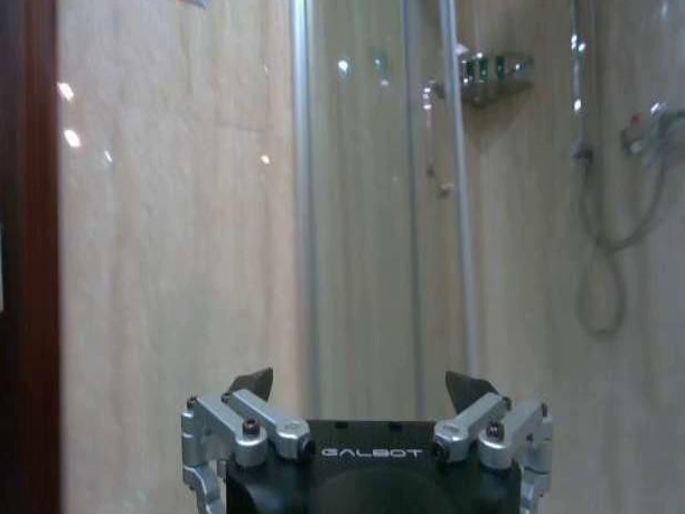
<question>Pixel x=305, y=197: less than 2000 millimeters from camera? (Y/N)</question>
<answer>Y</answer>
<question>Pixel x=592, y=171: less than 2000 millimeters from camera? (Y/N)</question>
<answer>Y</answer>
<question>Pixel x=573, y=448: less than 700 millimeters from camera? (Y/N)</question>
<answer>N</answer>
